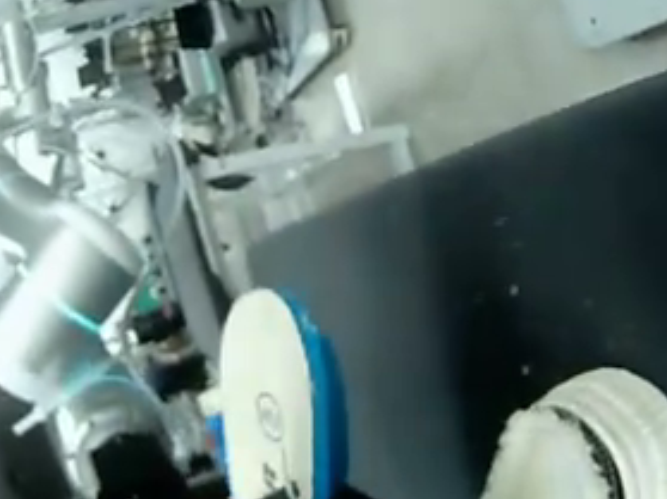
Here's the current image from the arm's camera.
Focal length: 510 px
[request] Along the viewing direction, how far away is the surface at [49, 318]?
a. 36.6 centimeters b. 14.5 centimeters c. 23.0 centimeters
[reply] a. 36.6 centimeters
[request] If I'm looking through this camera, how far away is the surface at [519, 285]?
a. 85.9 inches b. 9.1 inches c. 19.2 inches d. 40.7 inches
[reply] b. 9.1 inches
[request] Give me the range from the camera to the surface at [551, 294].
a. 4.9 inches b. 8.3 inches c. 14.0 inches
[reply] b. 8.3 inches
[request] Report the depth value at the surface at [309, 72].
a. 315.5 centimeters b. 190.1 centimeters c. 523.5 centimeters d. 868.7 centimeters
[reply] b. 190.1 centimeters
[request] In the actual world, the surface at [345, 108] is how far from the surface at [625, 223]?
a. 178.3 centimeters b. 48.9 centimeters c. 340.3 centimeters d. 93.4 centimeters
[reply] a. 178.3 centimeters
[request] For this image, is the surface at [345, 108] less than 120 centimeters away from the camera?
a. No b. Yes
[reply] a. No
